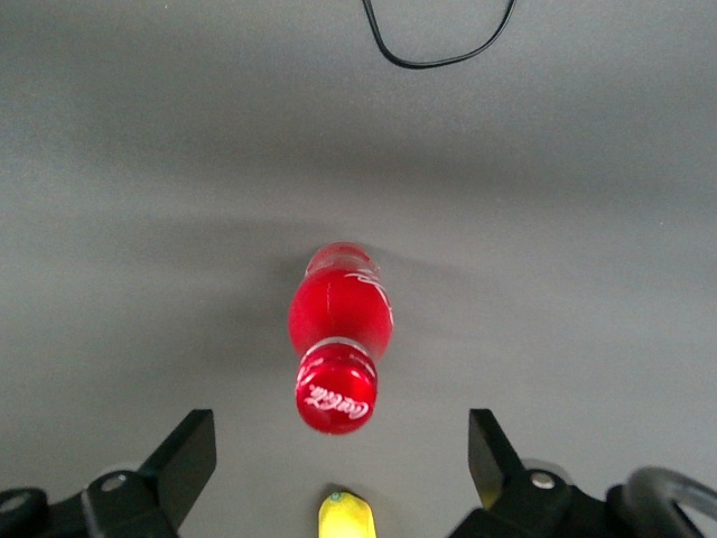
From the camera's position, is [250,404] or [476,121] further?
[250,404]

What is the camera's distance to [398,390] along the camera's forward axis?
330mm

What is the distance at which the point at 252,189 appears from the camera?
0.297m

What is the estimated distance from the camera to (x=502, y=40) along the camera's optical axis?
0.286 meters

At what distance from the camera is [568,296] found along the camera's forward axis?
0.321m

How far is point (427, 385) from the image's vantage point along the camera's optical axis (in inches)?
13.01

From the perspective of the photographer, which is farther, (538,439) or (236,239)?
(538,439)

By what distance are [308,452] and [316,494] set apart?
3.9cm

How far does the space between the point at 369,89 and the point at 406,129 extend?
0.119 ft

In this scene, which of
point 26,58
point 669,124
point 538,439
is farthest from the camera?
point 538,439

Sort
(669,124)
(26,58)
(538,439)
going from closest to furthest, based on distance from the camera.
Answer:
(26,58), (669,124), (538,439)

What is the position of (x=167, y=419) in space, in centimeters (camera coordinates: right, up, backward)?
(-15.0, -11.4, -32.7)

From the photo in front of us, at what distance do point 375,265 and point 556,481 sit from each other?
0.728ft

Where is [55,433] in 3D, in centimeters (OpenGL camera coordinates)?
(-23.4, -12.5, -32.5)

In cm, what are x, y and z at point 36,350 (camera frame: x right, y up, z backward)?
(-23.9, -5.9, -31.2)

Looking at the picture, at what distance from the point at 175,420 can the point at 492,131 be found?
0.315m

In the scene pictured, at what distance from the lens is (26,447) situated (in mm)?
326

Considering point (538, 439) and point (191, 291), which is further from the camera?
point (538, 439)

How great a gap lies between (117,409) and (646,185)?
1.393 feet

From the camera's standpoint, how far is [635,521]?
83mm

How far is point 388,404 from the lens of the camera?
33.2 cm

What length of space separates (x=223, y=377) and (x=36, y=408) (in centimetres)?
14.3

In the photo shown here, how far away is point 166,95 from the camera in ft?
0.928
